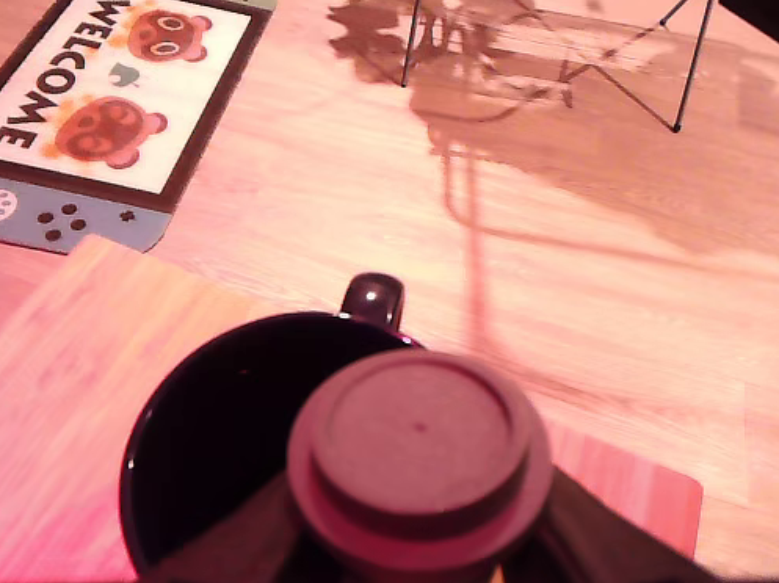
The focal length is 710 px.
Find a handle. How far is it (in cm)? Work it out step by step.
Location: (375, 298)
Edges: (346, 288), (402, 308)
Span in the image = √((402 - 346)² + (308 - 288)²) = 59 px
Real span ≈ 1.7 cm
Depth = focal length · real span / span in the image = 710 · 1.7 / 59 = 20.5 cm
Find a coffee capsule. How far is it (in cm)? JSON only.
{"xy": [417, 444], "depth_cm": 8.6}
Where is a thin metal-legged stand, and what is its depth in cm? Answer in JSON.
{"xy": [699, 41], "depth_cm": 160.5}
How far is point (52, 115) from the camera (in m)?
1.374
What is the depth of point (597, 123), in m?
1.570
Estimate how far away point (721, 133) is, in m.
1.600
